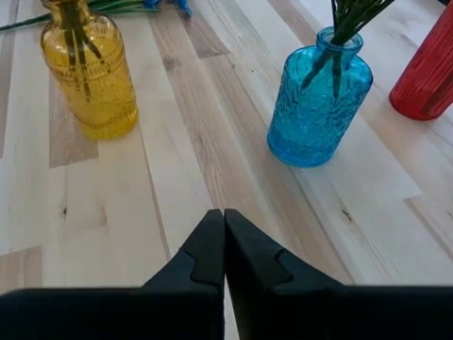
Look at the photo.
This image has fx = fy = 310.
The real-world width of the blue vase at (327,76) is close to 0.06m.
